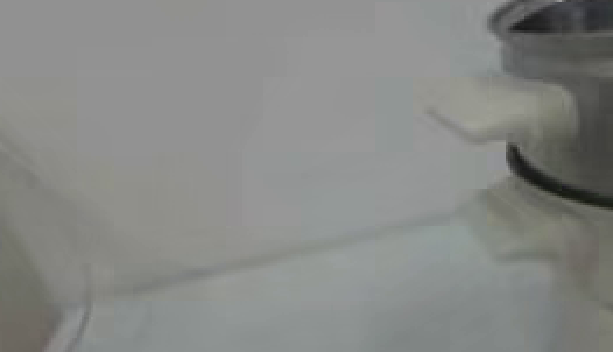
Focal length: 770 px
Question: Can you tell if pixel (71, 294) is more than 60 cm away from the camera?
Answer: Yes.

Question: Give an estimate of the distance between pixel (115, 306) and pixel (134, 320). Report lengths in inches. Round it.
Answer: About 2 in.

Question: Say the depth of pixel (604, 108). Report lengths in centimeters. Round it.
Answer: About 32 cm.

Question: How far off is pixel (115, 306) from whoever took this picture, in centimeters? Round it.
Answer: About 74 cm.

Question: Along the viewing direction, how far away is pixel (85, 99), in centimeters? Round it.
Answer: About 72 cm.

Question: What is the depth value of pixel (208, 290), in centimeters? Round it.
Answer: About 72 cm.

